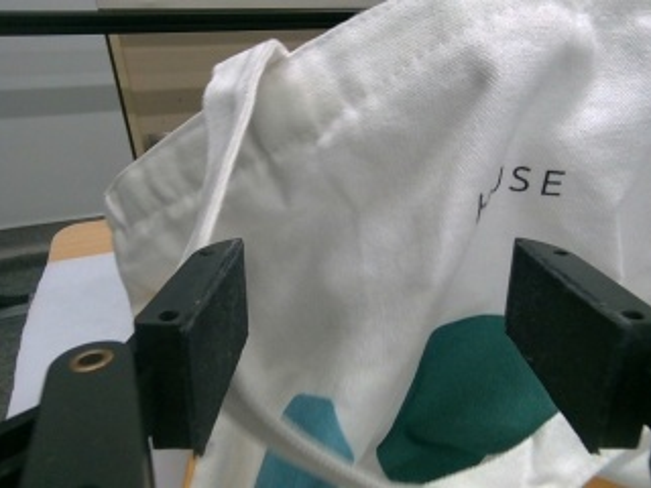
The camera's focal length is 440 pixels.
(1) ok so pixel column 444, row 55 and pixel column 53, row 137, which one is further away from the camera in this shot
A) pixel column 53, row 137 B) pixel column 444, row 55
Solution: A
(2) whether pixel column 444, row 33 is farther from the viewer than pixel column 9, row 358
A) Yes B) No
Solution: B
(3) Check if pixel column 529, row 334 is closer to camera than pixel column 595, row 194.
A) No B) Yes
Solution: B
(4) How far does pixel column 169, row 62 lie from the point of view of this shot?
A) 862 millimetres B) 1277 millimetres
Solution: B
